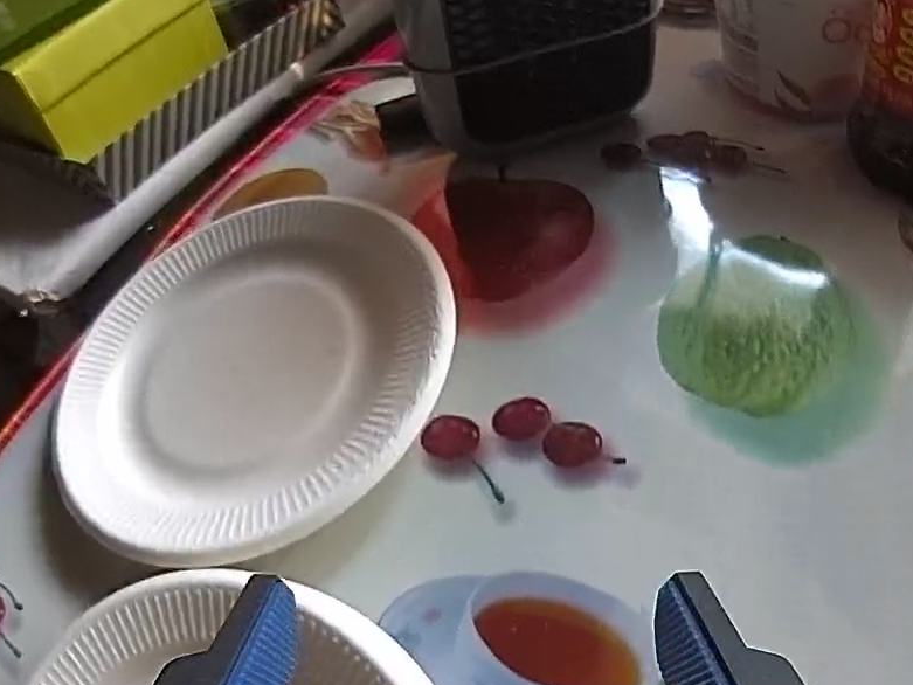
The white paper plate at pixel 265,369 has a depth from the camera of 28 centimetres.
